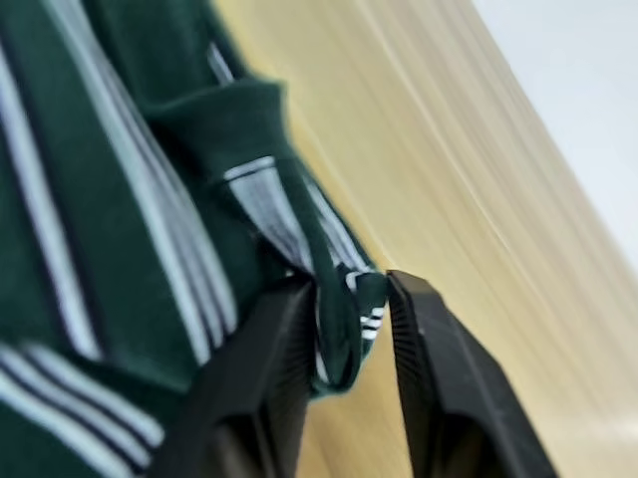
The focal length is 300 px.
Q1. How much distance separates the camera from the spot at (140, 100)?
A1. 9.5cm

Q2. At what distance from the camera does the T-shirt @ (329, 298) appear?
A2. 8.6cm

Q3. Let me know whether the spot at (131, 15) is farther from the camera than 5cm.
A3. yes

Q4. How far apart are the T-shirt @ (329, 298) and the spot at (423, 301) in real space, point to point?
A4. 2.7cm

